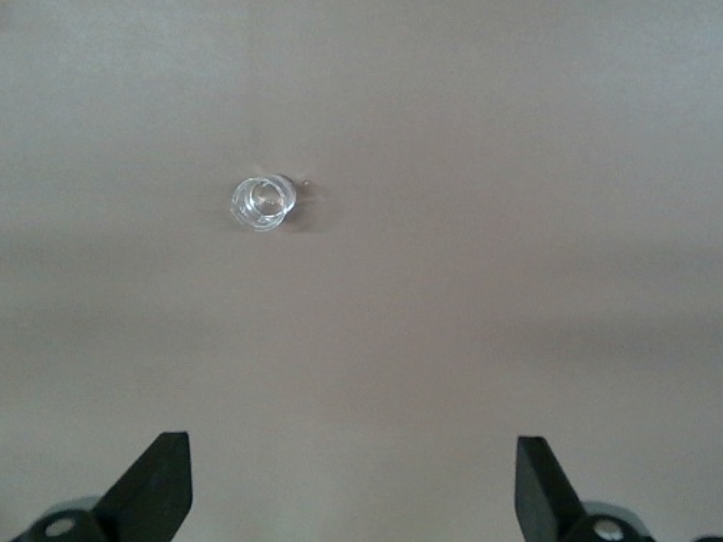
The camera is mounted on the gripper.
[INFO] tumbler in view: yes
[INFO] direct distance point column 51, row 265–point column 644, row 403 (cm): 64
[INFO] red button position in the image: not found
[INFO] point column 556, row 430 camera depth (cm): 60
